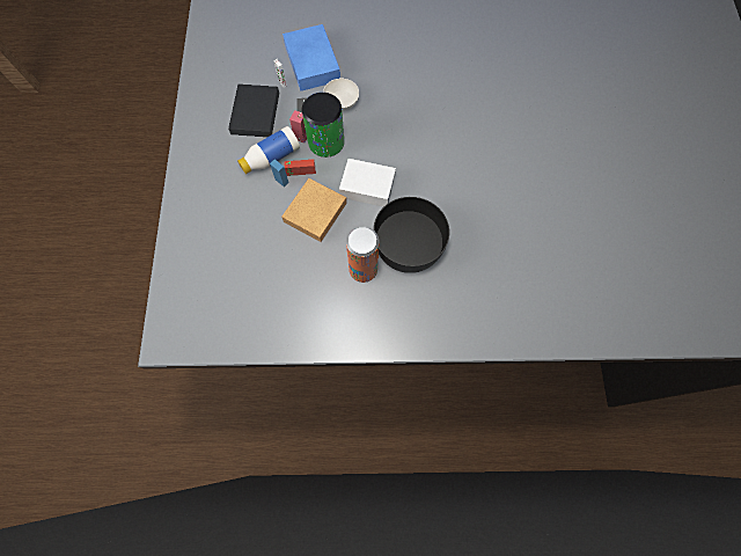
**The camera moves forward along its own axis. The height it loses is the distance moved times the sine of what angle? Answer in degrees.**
70 degrees

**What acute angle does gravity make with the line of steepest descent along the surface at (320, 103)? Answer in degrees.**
90 degrees

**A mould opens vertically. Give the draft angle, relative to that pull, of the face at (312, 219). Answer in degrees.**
90 degrees

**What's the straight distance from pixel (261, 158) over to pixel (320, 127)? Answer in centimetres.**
13 cm

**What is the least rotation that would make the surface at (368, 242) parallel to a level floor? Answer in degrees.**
1 degree

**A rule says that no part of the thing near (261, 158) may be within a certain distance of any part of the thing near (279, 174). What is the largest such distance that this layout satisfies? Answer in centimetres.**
2 cm

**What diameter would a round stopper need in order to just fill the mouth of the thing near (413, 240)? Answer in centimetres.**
13 cm

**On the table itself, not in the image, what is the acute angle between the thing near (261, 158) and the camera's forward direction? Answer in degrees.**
54 degrees

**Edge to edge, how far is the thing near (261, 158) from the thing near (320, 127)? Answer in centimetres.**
2 cm

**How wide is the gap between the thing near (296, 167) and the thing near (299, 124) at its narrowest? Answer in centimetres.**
6 cm

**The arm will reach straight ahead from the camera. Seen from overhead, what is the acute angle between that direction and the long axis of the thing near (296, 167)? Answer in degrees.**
84 degrees

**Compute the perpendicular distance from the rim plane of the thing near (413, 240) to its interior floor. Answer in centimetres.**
5 cm

